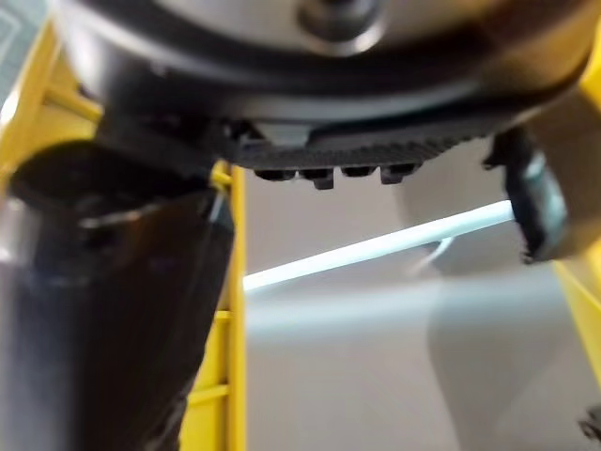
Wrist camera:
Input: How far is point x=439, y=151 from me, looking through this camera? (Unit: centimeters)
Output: about 7.2cm
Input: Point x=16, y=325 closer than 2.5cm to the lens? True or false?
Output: false
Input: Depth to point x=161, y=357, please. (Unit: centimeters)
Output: about 6.1cm
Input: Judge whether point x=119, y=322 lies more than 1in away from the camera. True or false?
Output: true
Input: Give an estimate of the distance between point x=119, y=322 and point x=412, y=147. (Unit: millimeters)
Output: about 71mm
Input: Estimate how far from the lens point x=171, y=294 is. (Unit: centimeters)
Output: about 5.8cm
